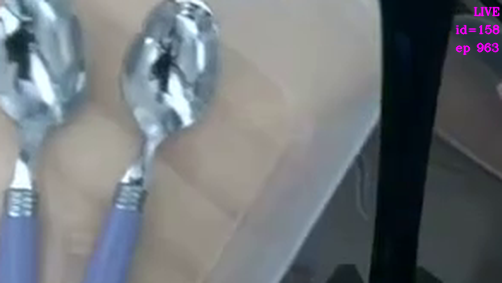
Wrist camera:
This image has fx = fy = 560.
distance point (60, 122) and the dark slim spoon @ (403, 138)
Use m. Approximately 0.171 m.
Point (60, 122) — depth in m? Approximately 0.224 m.
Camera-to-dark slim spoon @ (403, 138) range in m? Approximately 0.080 m.
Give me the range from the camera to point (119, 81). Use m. Approximately 0.235 m.
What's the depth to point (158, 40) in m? Approximately 0.219 m.
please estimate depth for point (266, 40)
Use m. Approximately 0.249 m.
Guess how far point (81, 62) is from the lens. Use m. Approximately 0.225 m.
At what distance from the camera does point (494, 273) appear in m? Approximately 0.247 m.
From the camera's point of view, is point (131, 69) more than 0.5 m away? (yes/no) No.
